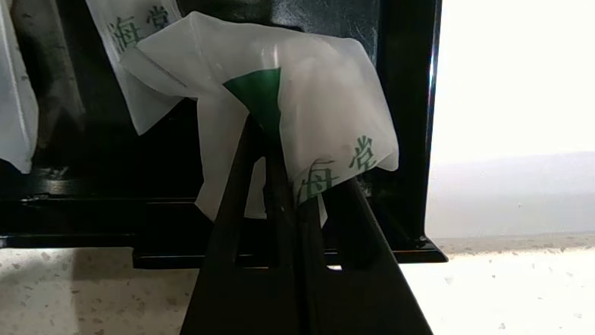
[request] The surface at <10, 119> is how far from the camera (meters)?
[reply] 0.123
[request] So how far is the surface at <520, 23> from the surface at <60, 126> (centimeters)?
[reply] 28.5
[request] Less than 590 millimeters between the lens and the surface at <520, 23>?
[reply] Yes
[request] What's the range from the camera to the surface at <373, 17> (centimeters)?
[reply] 16.9
